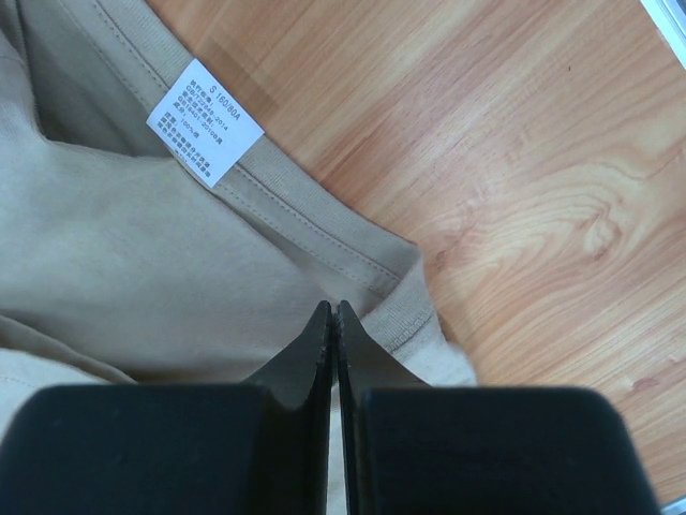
the white label at (198, 120)_width (cm):
3.1
